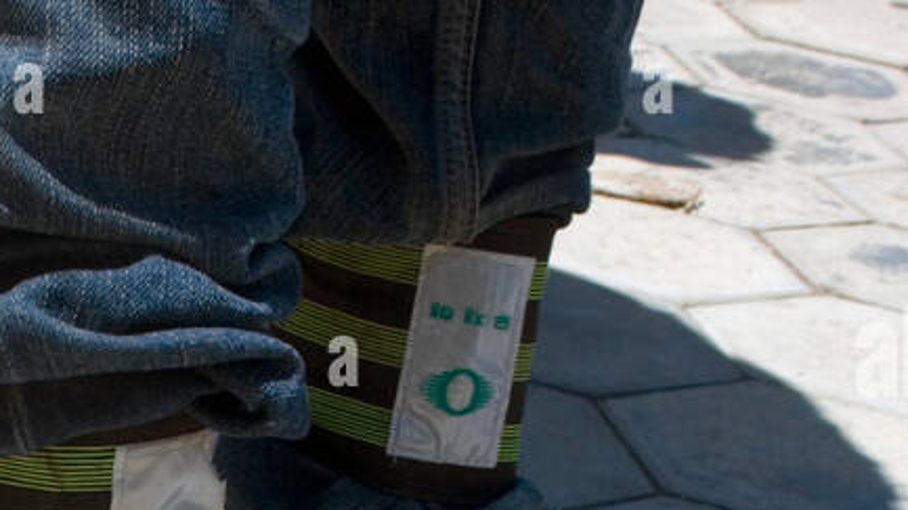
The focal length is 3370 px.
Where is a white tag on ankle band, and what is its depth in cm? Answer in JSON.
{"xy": [460, 357], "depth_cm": 109.5}
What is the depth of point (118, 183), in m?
0.851
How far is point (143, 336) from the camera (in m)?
0.860
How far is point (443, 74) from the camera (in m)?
1.028
